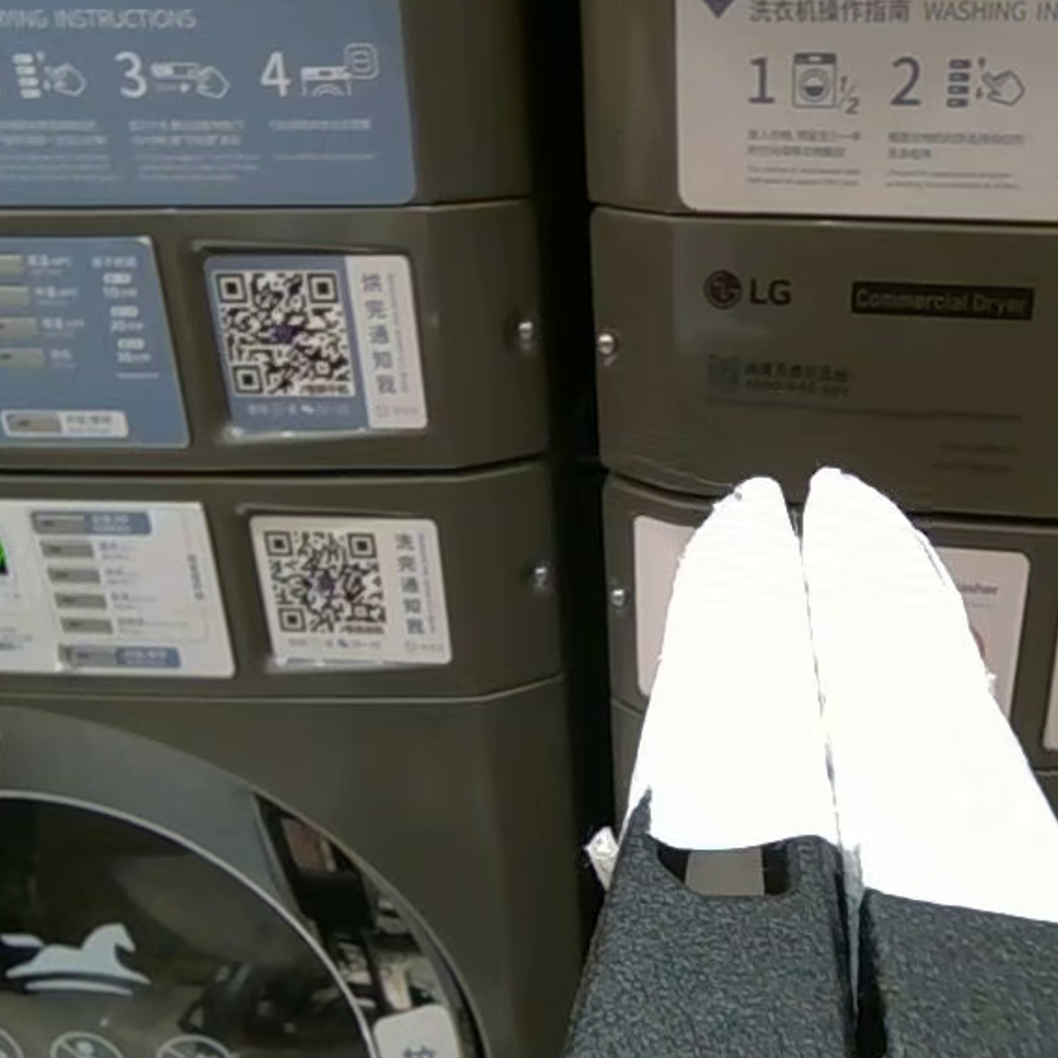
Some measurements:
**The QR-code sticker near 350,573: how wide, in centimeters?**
9.7 cm

